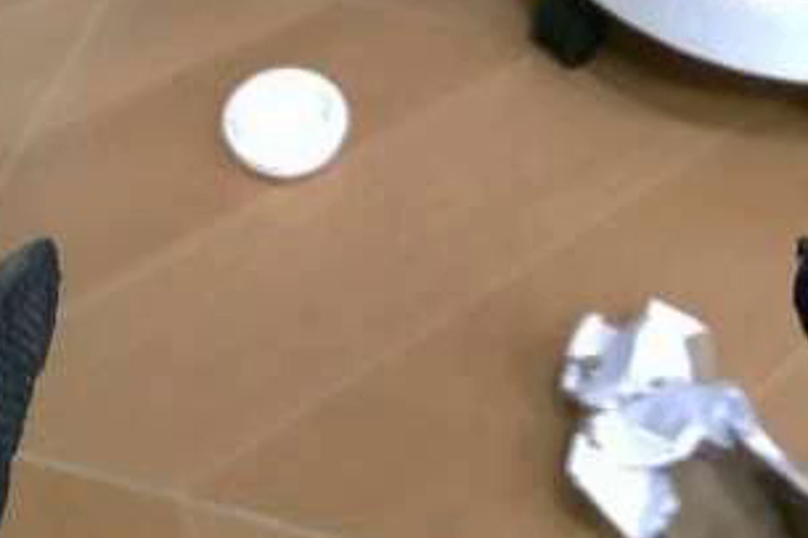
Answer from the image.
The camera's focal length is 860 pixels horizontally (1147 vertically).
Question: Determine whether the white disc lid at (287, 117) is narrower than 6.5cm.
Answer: No.

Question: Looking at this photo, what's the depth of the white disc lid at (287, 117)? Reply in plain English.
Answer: Looking through the camera, the white disc lid at (287, 117) is about 66.5cm away.

